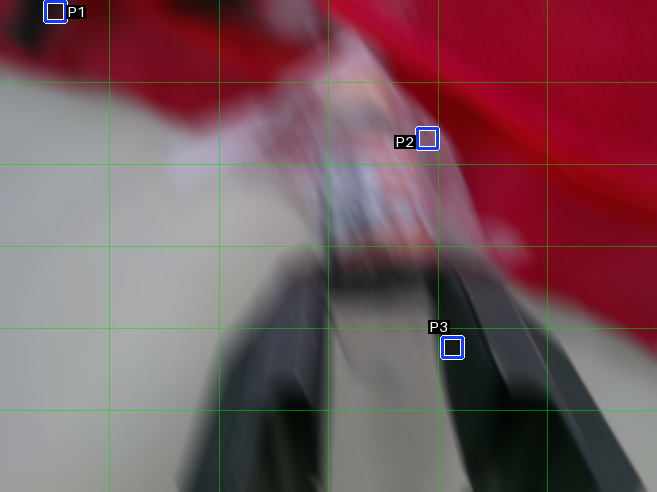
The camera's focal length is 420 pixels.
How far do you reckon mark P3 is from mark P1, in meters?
approximately 0.203 meters
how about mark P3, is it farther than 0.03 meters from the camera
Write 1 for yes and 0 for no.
1
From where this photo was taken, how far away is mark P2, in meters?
approximately 0.105 meters
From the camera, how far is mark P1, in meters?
approximately 0.172 meters
